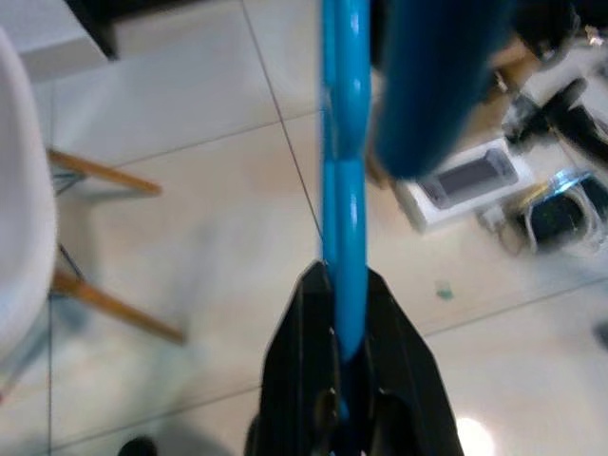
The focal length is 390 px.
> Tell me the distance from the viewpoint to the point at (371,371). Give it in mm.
66 mm
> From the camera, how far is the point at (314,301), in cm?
7.7 cm
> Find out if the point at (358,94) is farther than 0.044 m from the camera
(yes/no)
yes
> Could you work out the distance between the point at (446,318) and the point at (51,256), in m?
0.617 m
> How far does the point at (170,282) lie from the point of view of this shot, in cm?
79.7 cm
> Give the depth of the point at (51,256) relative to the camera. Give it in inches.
16.6 in
